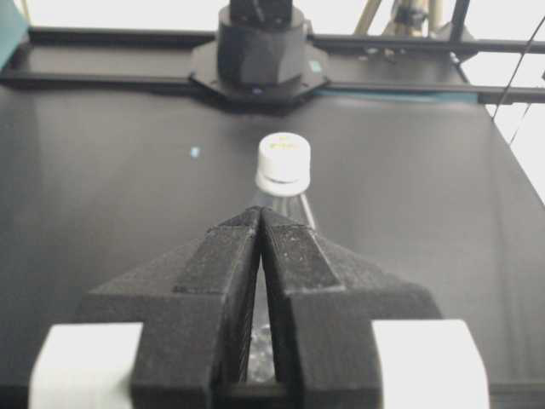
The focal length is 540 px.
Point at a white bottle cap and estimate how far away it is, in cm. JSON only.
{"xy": [283, 176], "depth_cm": 30.6}
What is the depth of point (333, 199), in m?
0.561
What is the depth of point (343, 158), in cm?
62.9
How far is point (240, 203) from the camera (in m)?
0.551
